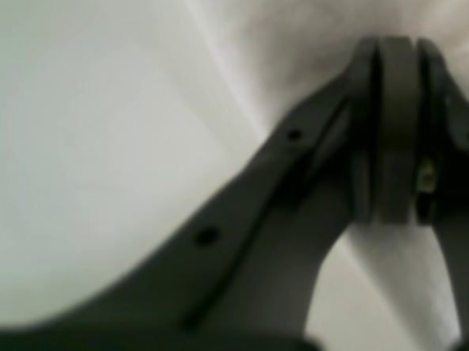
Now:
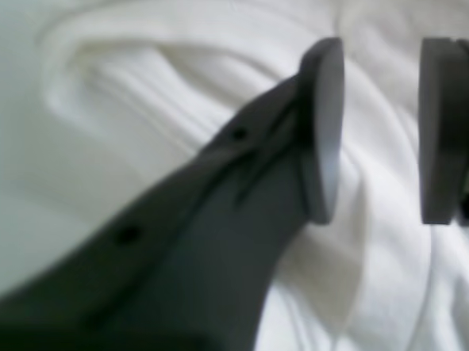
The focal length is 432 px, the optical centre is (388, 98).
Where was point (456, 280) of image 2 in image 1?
out of view
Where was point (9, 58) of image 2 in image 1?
out of view
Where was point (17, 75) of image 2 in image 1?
out of view
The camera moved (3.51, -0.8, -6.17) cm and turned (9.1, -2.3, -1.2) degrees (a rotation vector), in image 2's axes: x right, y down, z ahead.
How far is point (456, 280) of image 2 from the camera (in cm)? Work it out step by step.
Same point in image 1: out of view, so can't triangulate
Depth by eye: about 16.6 cm
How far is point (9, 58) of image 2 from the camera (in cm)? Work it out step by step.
Same point in image 1: out of view, so can't triangulate
Depth by eye: about 20.8 cm
